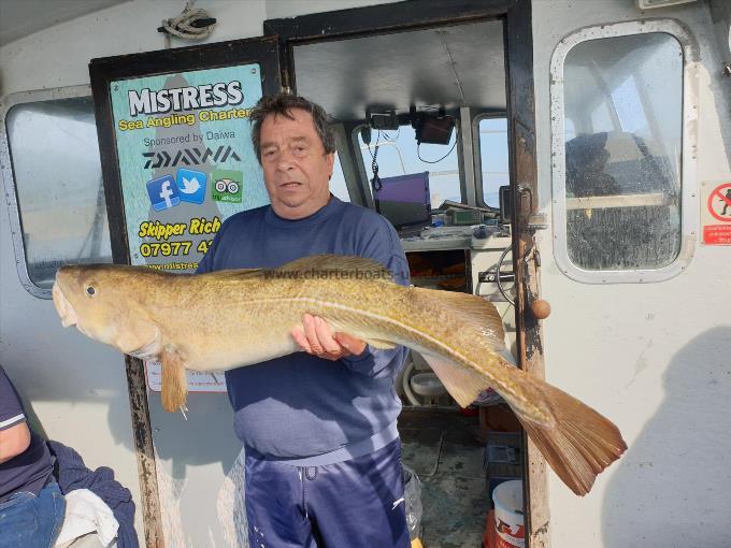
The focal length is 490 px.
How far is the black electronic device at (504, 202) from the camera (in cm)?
311.9
